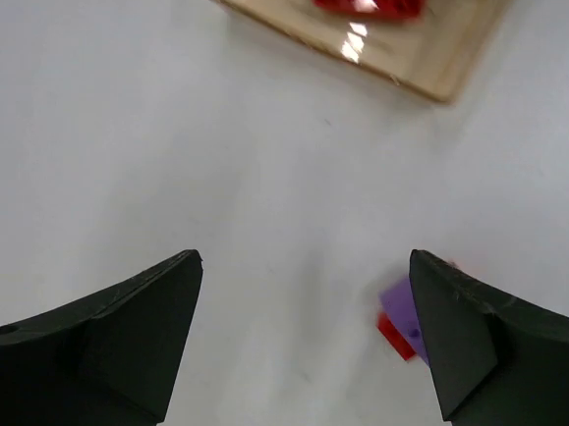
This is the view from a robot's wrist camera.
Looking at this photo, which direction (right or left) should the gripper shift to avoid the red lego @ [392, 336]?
Left.
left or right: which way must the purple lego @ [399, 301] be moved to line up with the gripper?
Left.
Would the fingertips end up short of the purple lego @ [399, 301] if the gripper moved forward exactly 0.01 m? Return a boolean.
True
